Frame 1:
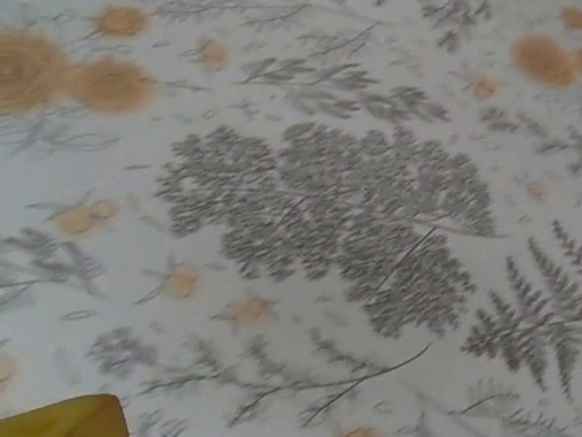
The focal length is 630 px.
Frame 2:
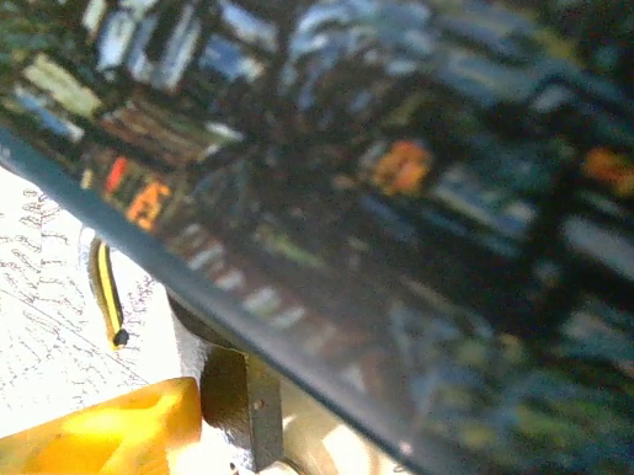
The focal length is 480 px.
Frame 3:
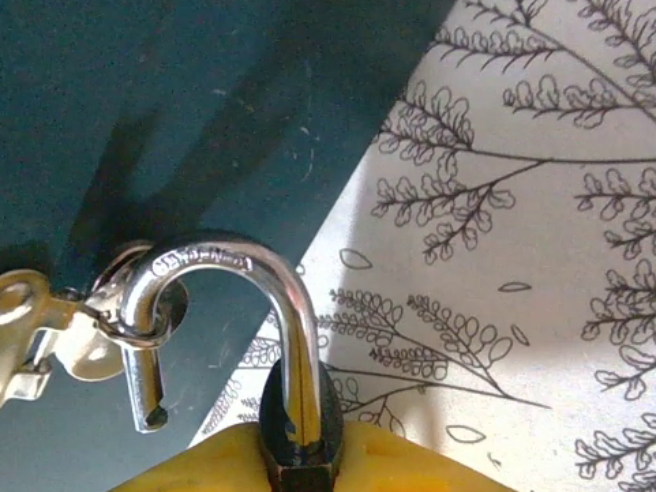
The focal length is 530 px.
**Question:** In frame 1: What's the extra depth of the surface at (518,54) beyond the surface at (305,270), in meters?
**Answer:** Something like 0.090 meters.

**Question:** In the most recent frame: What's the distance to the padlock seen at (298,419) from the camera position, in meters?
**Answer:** I'd estimate 0.074 meters.

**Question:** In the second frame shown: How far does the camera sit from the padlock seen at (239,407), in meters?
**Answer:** I'd estimate 0.093 meters.

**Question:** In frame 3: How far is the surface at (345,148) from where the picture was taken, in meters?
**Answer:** The camera is 0.097 meters from the surface at (345,148).

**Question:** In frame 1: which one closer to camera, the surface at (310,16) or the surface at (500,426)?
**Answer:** The surface at (500,426), by the look of it.

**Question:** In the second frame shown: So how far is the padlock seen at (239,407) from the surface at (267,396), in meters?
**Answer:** Close to 0.006 meters.

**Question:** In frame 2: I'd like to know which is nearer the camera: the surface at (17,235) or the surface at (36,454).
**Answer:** The nearer one is the surface at (36,454).

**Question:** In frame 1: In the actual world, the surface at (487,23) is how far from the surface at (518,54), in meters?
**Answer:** Somewhere around 0.027 meters.

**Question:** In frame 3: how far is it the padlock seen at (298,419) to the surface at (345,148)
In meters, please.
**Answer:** 0.048 meters or so.

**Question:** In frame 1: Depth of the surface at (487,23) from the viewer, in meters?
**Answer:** Estimated at 0.362 meters.

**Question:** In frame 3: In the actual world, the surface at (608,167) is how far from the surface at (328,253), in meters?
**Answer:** It comes to 0.050 meters.

